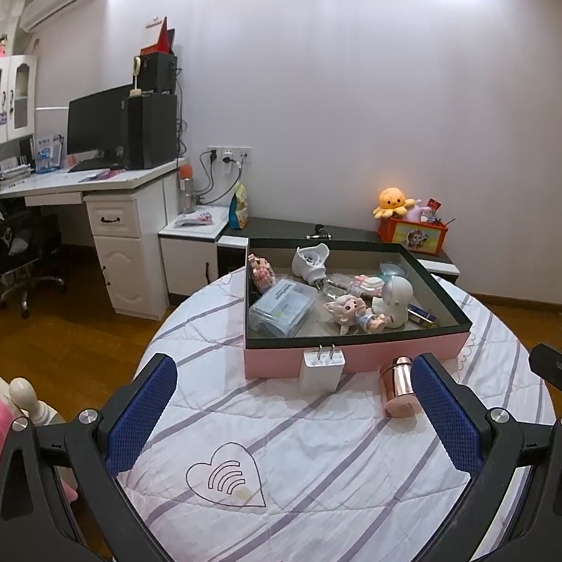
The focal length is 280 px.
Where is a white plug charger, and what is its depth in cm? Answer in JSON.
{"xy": [322, 369], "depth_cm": 26.0}
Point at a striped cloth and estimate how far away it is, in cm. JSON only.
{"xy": [298, 454], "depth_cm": 21.3}
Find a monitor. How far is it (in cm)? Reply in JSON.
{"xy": [100, 123], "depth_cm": 115.6}
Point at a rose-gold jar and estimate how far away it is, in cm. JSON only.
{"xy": [399, 388], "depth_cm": 25.0}
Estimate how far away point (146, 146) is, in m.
1.082
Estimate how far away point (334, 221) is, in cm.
152.7
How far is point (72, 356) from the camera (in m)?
1.024
